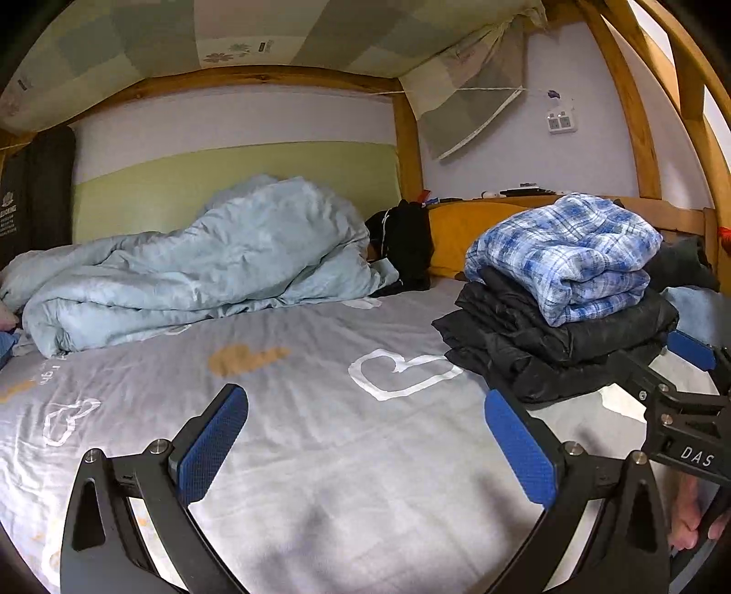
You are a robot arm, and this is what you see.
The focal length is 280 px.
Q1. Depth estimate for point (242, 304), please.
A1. 0.621 metres or so.

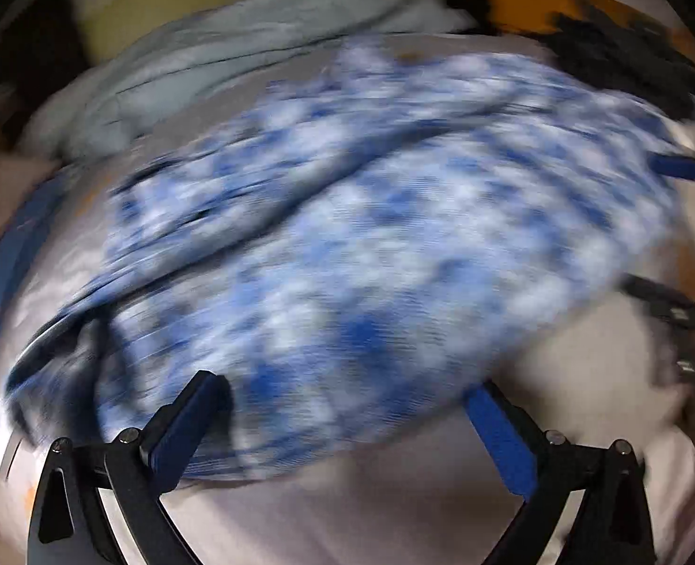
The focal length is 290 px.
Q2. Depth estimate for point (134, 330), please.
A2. 0.127 metres or so.

